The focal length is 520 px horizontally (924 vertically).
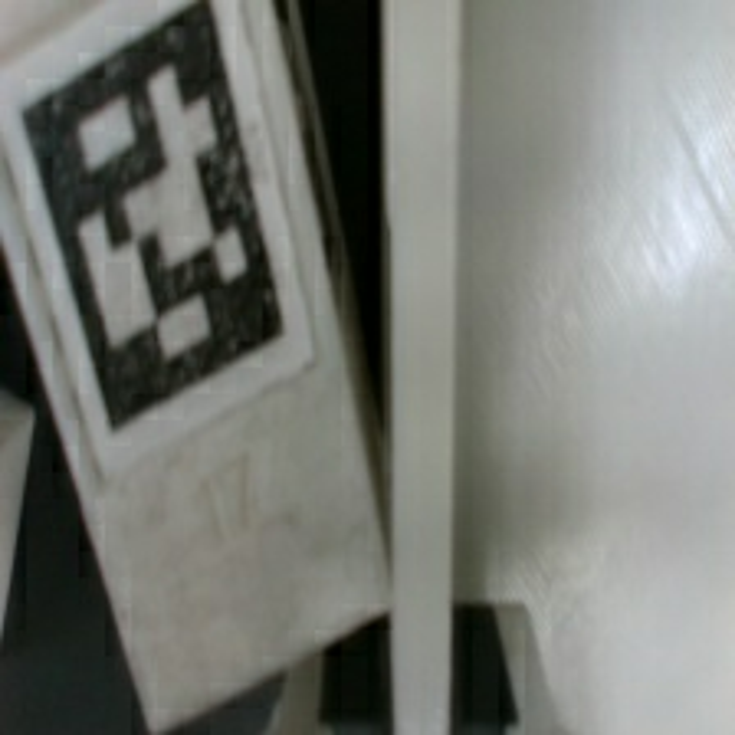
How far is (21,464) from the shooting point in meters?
0.09

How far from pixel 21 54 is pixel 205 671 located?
0.04 metres

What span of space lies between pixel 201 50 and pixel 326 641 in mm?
39

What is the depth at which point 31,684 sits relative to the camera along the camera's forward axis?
96mm

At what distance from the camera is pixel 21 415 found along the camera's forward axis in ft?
0.28

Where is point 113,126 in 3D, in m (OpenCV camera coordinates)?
(-0.026, -0.013, 0.051)

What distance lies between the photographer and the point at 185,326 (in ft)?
0.18

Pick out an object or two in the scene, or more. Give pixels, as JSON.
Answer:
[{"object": "tabletop", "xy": [608, 329]}]

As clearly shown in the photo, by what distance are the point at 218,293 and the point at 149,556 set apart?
19 mm

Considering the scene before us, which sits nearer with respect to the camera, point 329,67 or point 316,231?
point 316,231

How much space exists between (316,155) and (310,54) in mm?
10

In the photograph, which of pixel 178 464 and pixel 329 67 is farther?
pixel 329 67

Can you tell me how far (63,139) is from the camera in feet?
0.17

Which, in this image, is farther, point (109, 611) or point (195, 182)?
point (109, 611)

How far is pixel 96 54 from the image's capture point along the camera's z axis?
50 mm

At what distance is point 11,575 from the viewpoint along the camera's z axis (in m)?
0.09

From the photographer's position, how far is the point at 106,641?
94mm

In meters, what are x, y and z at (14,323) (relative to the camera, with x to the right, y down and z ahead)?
(-0.058, -0.004, 0.084)
